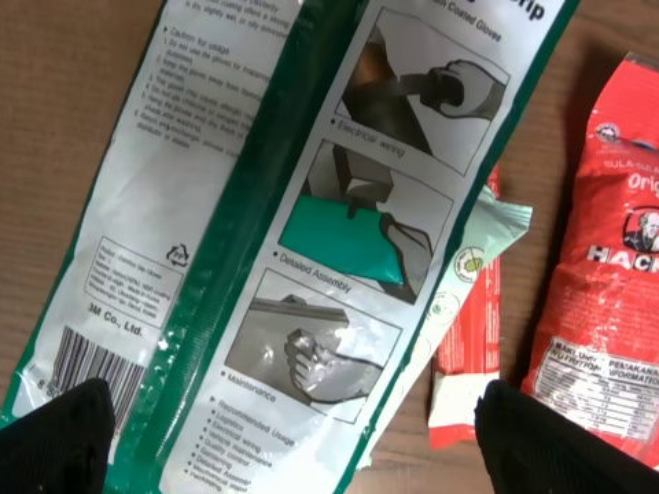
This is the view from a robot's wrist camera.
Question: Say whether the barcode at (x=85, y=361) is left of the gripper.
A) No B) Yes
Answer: B

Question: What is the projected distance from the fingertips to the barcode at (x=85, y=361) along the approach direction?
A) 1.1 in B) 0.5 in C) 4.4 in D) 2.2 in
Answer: D

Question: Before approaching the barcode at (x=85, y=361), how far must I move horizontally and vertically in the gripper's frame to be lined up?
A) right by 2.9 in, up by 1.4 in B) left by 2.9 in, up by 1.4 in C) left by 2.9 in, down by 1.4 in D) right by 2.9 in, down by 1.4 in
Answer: C

